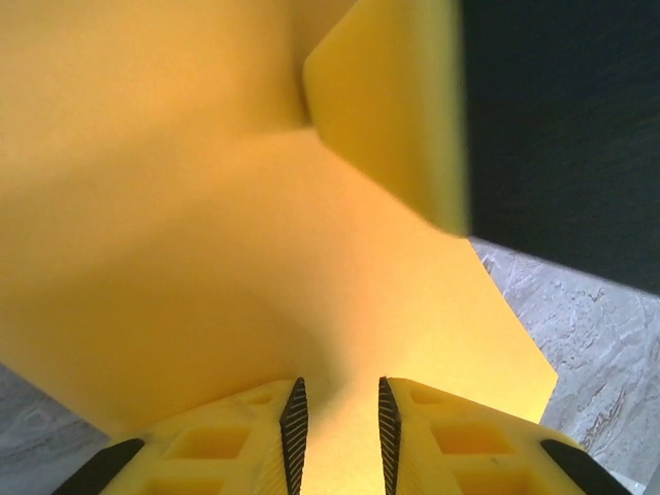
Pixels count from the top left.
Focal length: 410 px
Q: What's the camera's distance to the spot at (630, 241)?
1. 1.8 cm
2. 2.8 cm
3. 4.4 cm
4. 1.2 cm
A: 3
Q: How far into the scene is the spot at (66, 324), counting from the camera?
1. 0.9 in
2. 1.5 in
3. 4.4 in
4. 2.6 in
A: 4
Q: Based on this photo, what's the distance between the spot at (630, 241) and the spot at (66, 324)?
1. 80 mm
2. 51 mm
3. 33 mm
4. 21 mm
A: 1
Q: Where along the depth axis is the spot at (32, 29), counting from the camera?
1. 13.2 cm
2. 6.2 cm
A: 2
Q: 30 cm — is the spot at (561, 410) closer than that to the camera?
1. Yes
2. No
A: 1
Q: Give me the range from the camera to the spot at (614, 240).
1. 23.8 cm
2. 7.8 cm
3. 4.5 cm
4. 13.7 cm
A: 3
